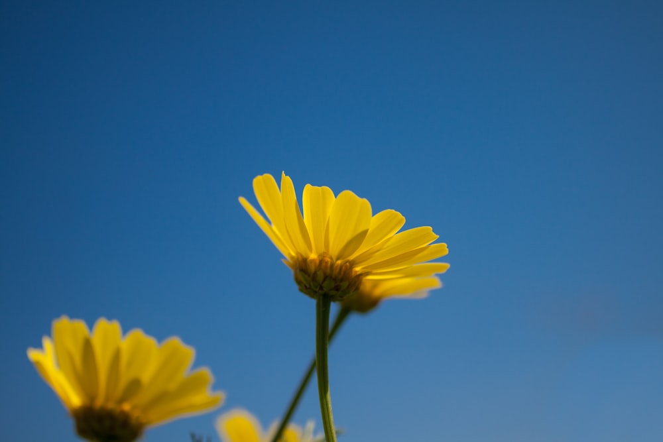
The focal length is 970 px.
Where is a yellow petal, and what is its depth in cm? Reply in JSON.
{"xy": [105, 353], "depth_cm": 23.0}
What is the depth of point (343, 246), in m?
0.27
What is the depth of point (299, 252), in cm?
27.1
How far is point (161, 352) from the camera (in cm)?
23.1
